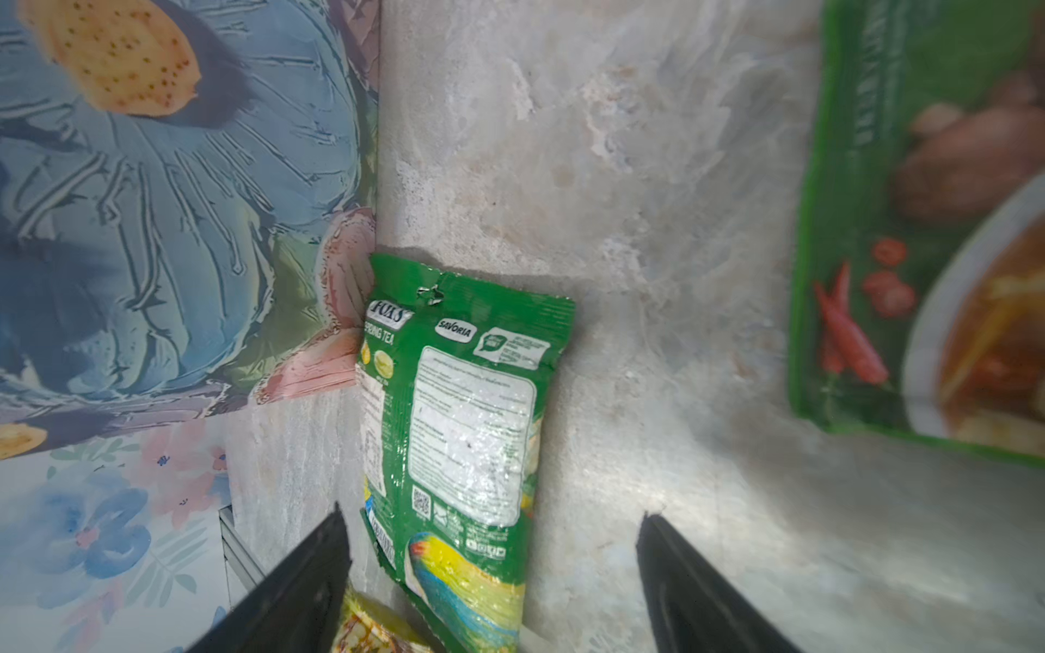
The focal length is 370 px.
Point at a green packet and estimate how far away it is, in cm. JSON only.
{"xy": [466, 341], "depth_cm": 14.9}
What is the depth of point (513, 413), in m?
0.14
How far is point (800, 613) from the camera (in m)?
0.10
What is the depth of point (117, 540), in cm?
47.7
